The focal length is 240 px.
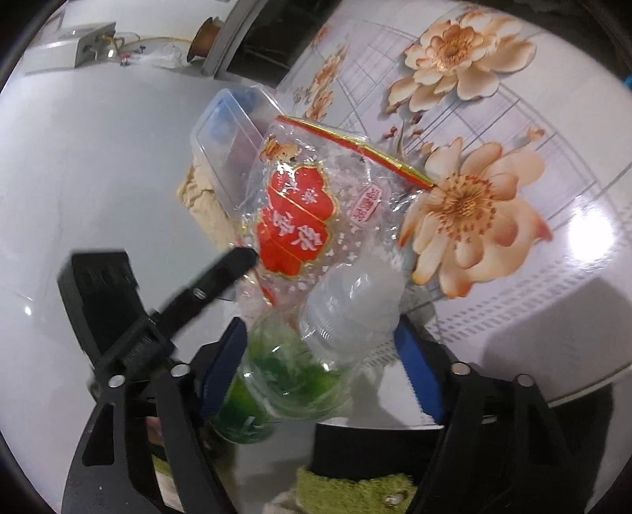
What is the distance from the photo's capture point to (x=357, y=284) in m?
0.102

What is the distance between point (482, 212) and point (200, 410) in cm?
13.8

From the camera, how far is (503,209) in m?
0.084

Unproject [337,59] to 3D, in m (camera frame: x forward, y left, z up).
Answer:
(0.264, -0.021, 0.290)

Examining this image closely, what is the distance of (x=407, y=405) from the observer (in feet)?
0.347

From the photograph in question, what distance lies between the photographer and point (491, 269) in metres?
0.087

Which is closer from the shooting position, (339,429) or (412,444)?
(412,444)

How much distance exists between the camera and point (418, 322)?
0.115 m

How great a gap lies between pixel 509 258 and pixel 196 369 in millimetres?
131

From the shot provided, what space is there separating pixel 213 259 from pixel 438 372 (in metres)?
0.518

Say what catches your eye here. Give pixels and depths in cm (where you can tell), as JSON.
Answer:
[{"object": "bag", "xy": [312, 214]}, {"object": "flowered table", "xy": [514, 131], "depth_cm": 7.7}]

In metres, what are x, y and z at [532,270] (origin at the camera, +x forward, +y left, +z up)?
(0.070, -0.083, -0.004)

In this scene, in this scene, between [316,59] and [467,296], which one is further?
[316,59]

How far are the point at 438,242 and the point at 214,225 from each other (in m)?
0.222

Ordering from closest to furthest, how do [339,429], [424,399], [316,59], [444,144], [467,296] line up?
[424,399] < [467,296] < [444,144] < [339,429] < [316,59]

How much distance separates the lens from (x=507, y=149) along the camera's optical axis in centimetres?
8.1

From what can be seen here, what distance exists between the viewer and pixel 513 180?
80 millimetres

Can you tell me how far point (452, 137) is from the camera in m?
0.111
